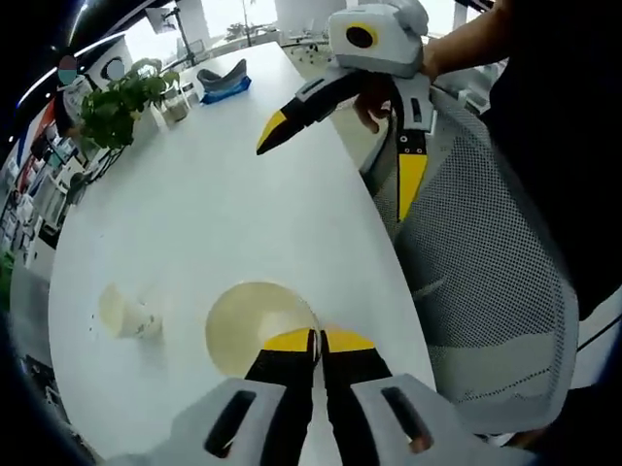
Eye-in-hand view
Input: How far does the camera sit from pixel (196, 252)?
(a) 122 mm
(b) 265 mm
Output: b
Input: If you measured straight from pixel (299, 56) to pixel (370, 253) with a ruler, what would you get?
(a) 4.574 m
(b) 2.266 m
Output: a
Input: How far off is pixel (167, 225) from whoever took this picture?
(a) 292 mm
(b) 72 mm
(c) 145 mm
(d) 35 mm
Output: a
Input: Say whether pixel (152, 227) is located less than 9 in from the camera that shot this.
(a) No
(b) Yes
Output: a
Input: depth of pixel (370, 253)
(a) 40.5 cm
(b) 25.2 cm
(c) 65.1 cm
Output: b
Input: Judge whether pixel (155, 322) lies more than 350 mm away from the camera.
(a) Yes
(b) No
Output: b
